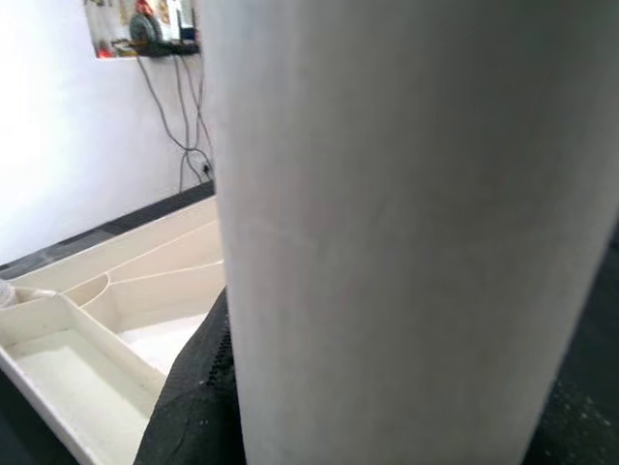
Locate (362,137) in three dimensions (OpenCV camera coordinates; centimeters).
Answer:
(0.6, -1.0, 4.3)

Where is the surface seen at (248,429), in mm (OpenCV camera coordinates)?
(-9, 32, 62)

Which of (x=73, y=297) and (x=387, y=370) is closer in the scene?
(x=387, y=370)

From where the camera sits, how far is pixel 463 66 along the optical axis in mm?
40

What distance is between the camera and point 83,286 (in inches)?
12.81

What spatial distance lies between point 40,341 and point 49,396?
6.1cm

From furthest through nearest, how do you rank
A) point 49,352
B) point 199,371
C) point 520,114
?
point 49,352 > point 199,371 > point 520,114

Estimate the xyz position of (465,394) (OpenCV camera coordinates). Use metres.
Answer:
(0.023, 0.023, 0.055)

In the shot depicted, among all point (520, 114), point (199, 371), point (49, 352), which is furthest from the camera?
point (49, 352)

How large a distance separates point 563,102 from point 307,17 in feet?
0.094

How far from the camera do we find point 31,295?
31.2cm

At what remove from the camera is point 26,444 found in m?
0.232

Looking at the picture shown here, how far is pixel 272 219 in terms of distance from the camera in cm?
5.0

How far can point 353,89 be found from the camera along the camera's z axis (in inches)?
1.64

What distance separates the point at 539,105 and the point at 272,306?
40mm

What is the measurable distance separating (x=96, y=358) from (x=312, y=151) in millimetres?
303

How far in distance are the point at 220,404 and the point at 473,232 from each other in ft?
0.151

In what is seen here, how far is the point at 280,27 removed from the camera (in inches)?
1.62

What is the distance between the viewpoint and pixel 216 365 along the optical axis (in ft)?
0.217

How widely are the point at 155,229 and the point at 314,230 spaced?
0.393 m

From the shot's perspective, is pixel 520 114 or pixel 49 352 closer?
pixel 520 114

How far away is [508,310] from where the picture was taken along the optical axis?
0.051 m
